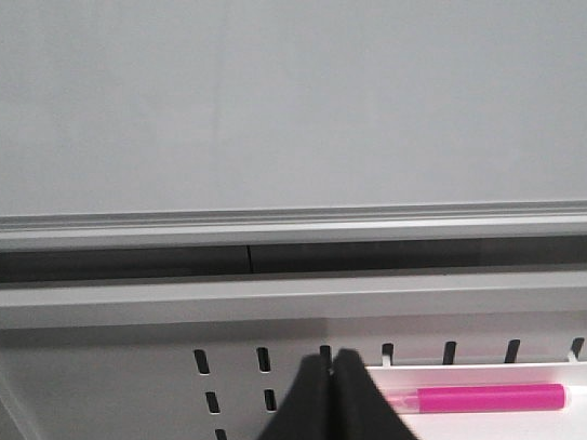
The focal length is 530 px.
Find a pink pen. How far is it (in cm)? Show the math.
Pixel: (516, 397)
Edges: (476, 386), (477, 412)
Apparent span = sqrt((477 - 476)**2 + (412 - 386)**2) = 26 px
True span ~ 1.6 cm
Distance = focal length * true span / apparent span = 530 * 1.6 / 26 = 32.6 cm
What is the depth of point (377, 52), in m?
0.231
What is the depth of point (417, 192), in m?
0.276
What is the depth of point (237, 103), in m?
0.243
